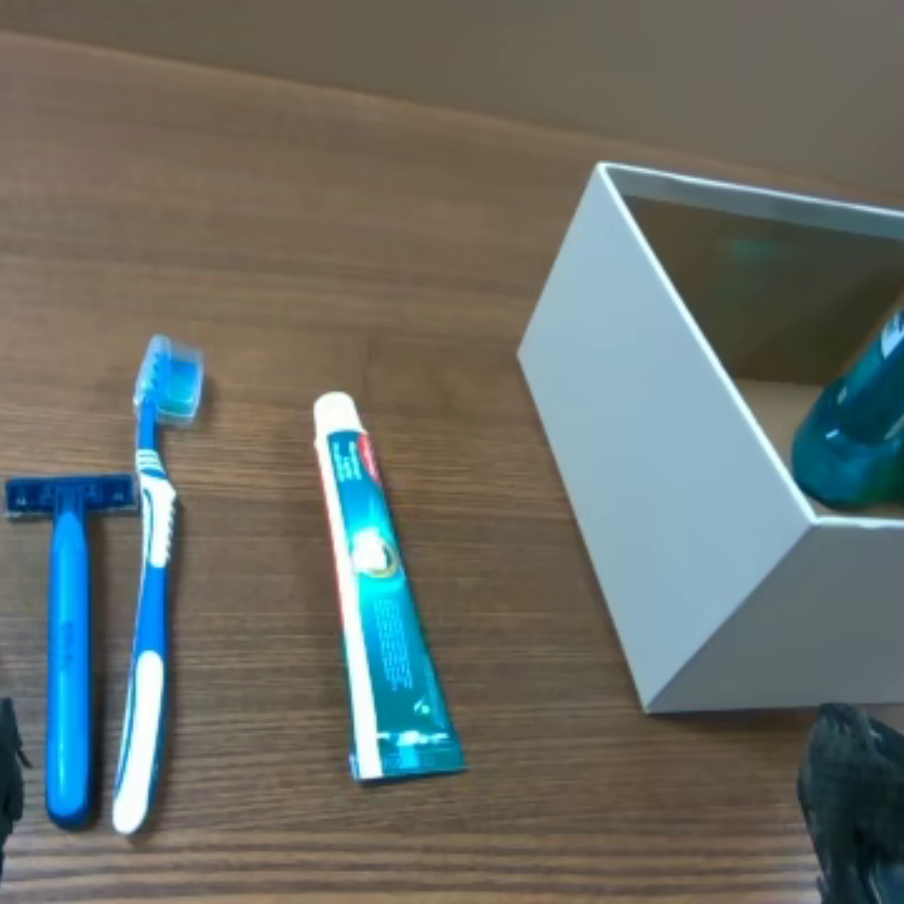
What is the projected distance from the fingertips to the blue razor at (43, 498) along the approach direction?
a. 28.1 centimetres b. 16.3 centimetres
b
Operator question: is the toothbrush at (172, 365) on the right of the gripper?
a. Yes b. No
b
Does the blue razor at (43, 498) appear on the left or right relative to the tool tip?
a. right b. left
b
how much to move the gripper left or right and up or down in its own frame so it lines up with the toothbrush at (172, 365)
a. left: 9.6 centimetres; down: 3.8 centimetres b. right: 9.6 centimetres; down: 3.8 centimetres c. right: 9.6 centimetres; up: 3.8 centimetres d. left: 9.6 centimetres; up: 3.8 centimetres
a
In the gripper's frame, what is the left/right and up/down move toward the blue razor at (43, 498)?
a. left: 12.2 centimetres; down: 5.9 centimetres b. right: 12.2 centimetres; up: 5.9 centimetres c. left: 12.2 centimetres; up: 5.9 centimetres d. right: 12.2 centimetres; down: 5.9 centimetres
a
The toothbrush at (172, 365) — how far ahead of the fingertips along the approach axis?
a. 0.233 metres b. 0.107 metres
a
